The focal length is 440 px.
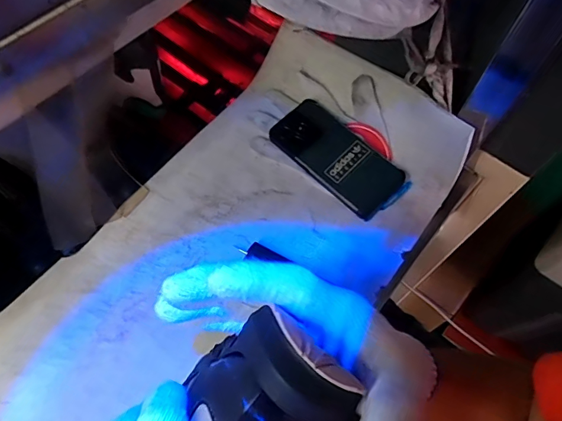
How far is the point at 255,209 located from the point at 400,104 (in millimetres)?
215

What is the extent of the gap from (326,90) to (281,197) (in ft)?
0.531

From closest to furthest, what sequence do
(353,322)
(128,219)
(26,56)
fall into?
1. (353,322)
2. (26,56)
3. (128,219)

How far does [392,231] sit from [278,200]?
0.139 m

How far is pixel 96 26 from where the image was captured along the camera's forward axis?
34.3 cm

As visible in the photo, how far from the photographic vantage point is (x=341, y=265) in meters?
0.505

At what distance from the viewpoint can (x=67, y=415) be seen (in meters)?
0.418

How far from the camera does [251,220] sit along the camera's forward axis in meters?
0.524

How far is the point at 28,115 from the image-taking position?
1.125ft

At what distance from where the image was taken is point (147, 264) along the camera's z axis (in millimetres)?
489

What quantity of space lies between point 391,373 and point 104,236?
0.367 meters

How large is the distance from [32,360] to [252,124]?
0.361m

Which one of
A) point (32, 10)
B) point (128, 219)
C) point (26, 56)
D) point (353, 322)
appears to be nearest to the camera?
point (353, 322)

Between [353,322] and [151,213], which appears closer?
[353,322]

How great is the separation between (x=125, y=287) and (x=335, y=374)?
32.1 cm

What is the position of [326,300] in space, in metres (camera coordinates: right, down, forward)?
(0.026, 0.051, 0.252)

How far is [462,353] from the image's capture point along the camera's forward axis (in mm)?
395

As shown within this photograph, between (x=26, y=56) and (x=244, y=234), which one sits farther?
(x=244, y=234)

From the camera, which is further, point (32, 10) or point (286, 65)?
point (286, 65)

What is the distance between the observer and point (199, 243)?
1.655ft

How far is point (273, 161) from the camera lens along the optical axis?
556mm

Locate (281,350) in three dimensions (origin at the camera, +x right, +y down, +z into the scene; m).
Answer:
(0.000, 0.070, 0.223)

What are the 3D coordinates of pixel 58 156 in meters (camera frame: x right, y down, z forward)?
(-0.199, -0.048, 0.397)
